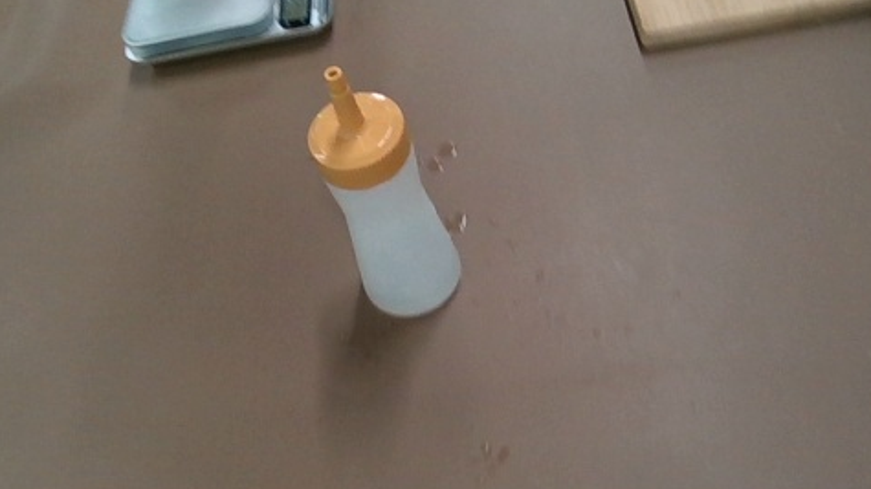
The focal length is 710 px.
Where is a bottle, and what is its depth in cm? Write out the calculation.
Position in the image: (358, 138)
Endpoints: (339, 205), (418, 174)
Size in pixels = sqrt((418 - 339)^2 + (205 - 174)^2) = 85 px
True size ≈ 4.7 cm
Distance = focal length * true size / size in pixels = 710 * 4.7 / 85 = 39.3 cm
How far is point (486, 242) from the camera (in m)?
0.511
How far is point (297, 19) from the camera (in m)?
0.643
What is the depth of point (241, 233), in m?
0.562
